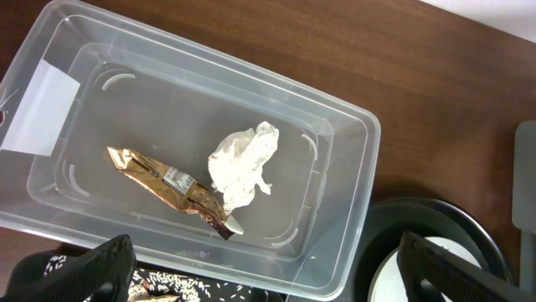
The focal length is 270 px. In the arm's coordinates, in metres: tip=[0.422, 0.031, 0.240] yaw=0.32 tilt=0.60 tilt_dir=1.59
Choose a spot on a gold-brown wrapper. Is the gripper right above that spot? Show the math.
Gold-brown wrapper: at (170, 184)
Going straight down, the gripper lands at: (228, 201)
Error right in the image ~ -0.063 m
Error up in the image ~ 0.019 m
Image right, in the arm's axes = (cos(yaw), sin(yaw)) = (cos(0.32), sin(0.32)) = (0.949, 0.315)
Image up, in the arm's axes = (-sin(yaw), cos(yaw)) = (-0.315, 0.949)
Move = error right * image right + error up * image up = -0.063 * (0.949, 0.315) + 0.019 * (-0.315, 0.949) = (-0.066, -0.002) m
Target = tip + move = (0.422, 0.031) + (-0.066, -0.002) = (0.356, 0.029) m
Distance to move = sqrt((-0.066)**2 + (-0.002)**2) = 0.066 m
Lined up (within 0.02 m)? 0.066 >= 0.02, so no
